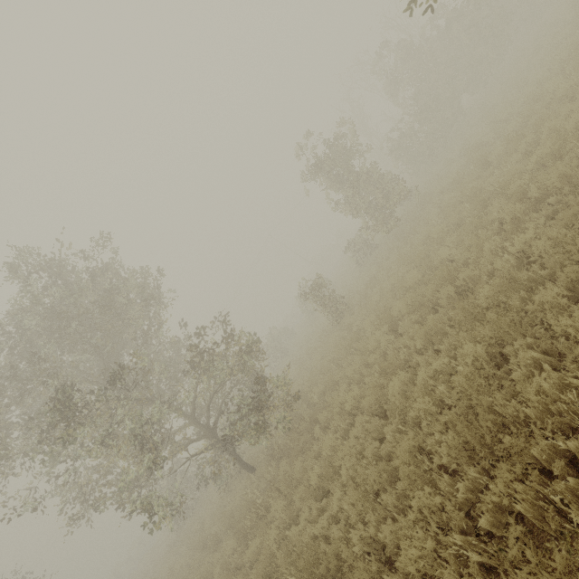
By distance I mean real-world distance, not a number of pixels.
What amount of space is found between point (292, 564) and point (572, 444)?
5859mm

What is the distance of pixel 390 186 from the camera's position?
48.8 ft

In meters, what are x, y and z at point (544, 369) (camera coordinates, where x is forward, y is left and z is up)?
(4.06, -3.57, -1.12)

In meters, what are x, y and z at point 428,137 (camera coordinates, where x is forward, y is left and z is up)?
(19.20, -9.21, 10.11)

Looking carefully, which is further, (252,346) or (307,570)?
(252,346)

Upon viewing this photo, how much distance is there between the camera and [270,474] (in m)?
9.98

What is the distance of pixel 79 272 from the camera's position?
1072 centimetres

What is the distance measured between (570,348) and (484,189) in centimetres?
708

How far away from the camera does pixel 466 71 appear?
1938 cm

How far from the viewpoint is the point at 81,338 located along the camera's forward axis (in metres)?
10.5

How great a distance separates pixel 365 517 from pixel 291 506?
3.22 meters

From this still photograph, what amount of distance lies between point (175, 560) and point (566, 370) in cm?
2039

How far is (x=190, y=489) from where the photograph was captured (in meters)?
20.3

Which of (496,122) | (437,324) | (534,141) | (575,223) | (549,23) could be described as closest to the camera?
(575,223)

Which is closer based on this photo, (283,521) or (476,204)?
(283,521)

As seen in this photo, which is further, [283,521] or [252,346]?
[252,346]

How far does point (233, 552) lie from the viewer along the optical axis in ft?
30.8

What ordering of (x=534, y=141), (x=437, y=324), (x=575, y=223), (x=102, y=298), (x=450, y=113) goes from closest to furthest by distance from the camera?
1. (x=575, y=223)
2. (x=437, y=324)
3. (x=534, y=141)
4. (x=102, y=298)
5. (x=450, y=113)

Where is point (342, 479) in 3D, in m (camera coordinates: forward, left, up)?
(6.08, -1.11, -4.00)

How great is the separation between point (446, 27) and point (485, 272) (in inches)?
768

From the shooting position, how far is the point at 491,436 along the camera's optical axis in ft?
12.3

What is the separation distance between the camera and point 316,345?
16.5 m

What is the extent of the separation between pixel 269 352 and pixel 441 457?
2218 cm
